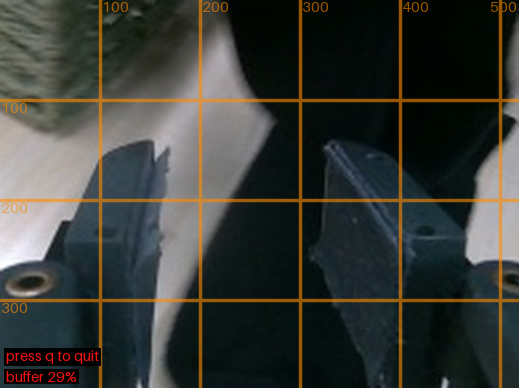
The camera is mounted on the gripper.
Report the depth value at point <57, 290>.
2.7 inches.
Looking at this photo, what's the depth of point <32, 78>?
6.9 inches.
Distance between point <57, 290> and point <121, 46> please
6.1 inches.
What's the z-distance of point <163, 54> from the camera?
9.1 inches.
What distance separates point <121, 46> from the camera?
8.1 inches.
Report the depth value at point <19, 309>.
2.6 inches.
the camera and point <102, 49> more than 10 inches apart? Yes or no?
No.
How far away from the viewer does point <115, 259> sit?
2.9 inches.
